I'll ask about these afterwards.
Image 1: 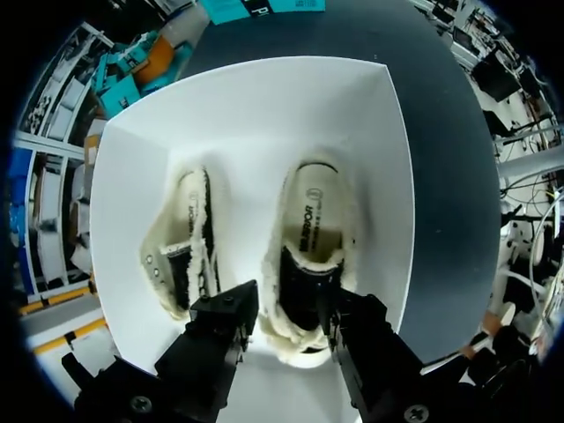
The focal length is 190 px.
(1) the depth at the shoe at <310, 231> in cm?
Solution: 20.3
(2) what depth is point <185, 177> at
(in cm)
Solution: 22.1
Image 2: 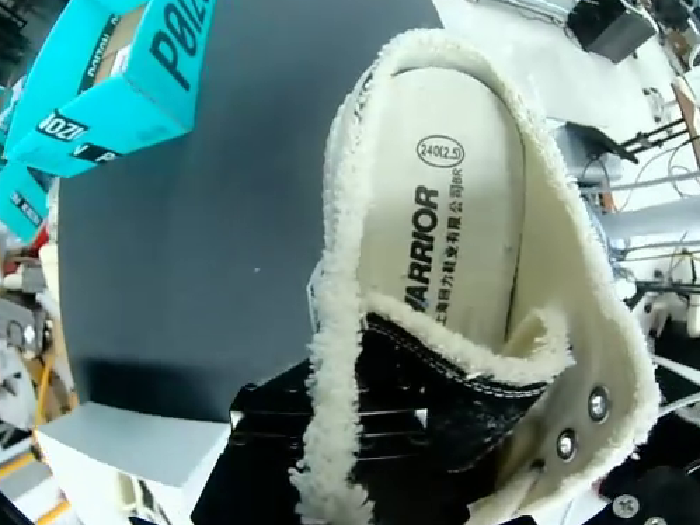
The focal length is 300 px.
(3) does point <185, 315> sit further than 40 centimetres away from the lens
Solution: no
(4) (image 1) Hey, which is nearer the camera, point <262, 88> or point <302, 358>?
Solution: point <262, 88>
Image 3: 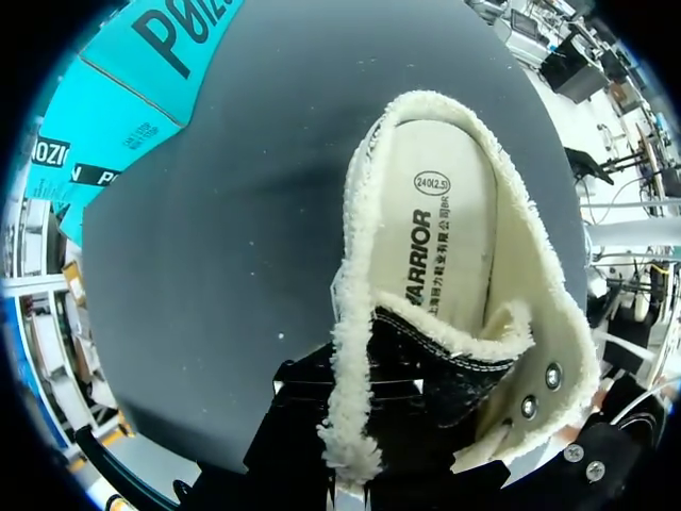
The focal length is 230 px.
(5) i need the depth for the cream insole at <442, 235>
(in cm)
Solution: 10.6
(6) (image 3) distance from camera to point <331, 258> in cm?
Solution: 13.9
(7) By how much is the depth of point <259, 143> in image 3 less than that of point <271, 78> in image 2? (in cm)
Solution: 18.7
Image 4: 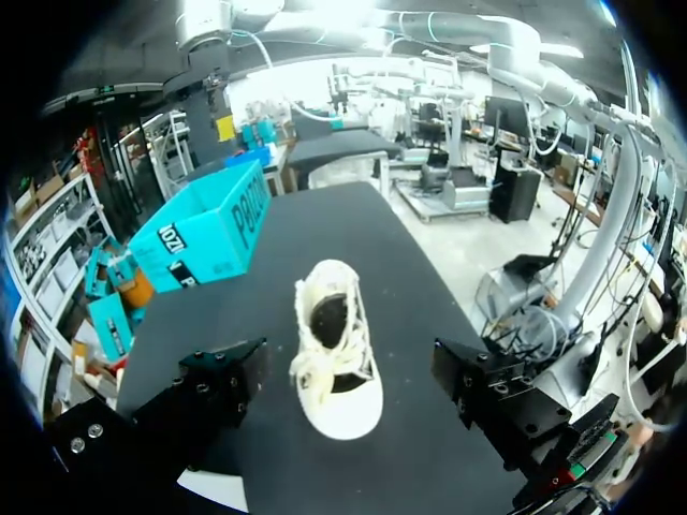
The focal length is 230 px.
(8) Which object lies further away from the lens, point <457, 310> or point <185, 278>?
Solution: point <185, 278>
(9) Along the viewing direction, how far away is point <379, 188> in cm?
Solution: 150.3
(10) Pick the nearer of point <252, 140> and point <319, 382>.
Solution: point <319, 382>
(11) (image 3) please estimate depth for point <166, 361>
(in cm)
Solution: 14.3
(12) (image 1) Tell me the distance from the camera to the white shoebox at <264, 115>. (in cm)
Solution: 17.9
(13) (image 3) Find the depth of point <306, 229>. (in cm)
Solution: 13.9
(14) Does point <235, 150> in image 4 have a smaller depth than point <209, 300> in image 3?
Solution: no
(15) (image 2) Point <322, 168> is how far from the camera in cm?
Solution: 32.3
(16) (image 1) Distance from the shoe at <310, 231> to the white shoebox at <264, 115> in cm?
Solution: 13.7
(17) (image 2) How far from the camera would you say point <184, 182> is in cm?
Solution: 32.2
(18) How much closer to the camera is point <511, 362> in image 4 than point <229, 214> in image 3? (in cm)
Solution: 7.4
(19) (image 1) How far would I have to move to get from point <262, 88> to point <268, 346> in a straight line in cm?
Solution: 32.2
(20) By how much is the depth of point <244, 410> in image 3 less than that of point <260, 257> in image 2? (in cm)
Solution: 17.9
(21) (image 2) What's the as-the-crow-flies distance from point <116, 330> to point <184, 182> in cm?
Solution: 23.5
